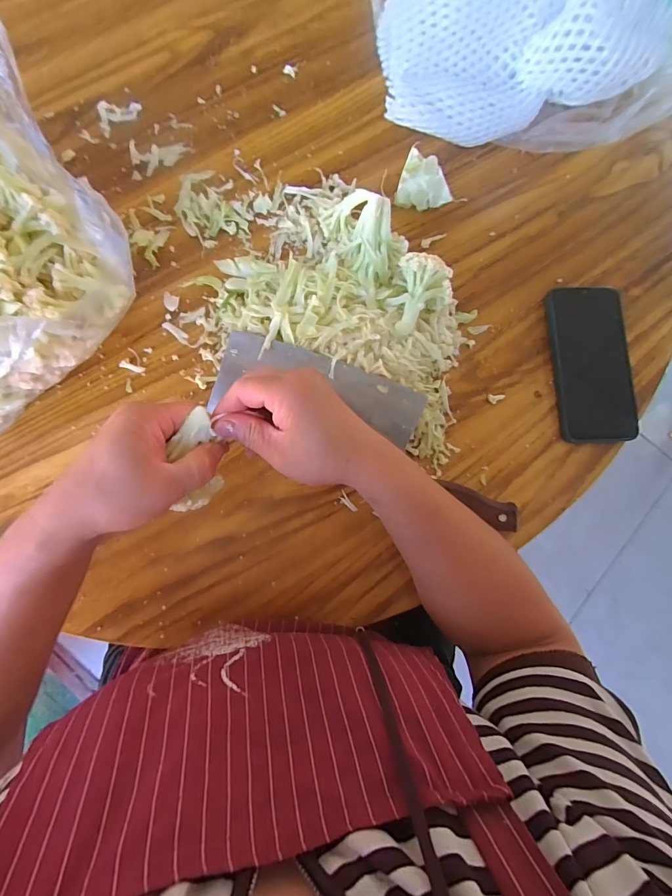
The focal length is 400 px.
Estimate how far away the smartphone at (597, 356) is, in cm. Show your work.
Edge pixels: (580, 287), (600, 444)
True size across the view ≈ 15.7 cm
Size in the image = sqrt((600 - 580)^2 + (444 - 287)^2) = 158 px
Depth = focal length * true size / size in the image = 400 * 15.7 / 158 = 39.7 cm
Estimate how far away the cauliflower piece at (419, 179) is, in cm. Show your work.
Edge pixels: (416, 147), (416, 210)
True size across the view ≈ 6.5 cm
Size in the image = 210 - 147 = 63 px
Depth = focal length * true size / size in the image = 400 * 6.5 / 63 = 41.3 cm
